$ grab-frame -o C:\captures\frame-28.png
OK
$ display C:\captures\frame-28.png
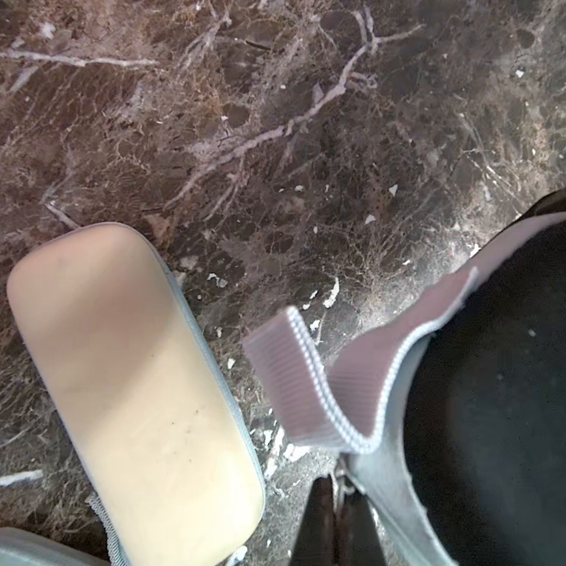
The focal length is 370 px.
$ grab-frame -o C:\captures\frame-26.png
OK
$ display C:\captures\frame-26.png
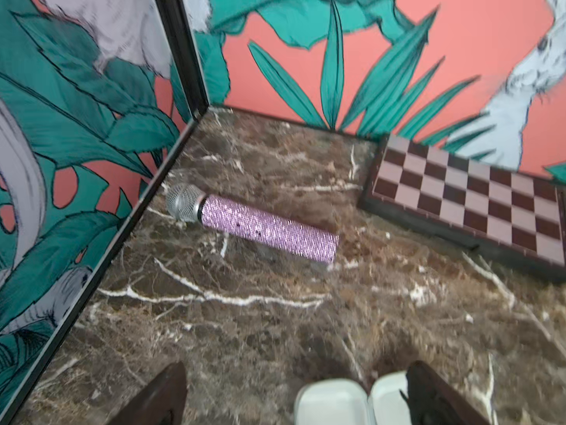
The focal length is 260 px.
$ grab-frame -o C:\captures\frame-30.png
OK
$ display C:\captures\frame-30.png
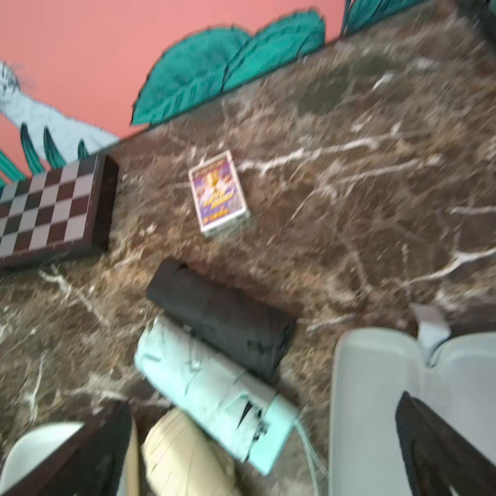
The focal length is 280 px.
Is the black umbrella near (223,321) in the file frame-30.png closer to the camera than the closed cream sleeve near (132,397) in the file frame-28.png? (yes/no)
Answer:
no
